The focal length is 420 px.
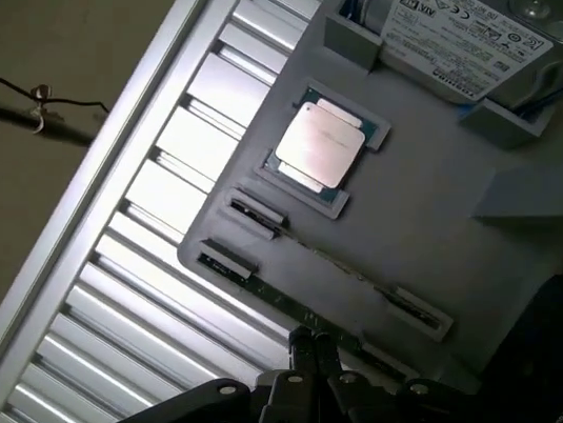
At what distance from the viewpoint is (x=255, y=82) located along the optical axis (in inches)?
10.44

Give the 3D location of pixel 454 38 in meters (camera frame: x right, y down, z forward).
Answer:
(0.075, -0.075, 0.182)

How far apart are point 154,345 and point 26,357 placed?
0.293 ft

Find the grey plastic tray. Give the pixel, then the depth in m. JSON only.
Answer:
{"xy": [417, 216], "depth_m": 0.247}

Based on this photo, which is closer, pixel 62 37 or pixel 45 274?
pixel 45 274

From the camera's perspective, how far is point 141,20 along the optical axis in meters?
1.143

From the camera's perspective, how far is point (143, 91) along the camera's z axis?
270 millimetres

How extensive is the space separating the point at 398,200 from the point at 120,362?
207 mm

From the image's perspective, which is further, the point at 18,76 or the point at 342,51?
the point at 18,76

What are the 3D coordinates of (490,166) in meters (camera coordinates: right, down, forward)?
(0.124, -0.026, 0.245)

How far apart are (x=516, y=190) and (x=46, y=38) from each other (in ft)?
4.364

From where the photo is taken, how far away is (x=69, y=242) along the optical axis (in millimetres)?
275

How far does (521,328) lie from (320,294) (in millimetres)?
109

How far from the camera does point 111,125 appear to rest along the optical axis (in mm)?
270

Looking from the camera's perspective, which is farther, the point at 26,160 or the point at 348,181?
the point at 26,160

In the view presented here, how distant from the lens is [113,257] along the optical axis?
0.271 m

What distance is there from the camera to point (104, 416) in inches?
10.48

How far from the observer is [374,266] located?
0.815ft
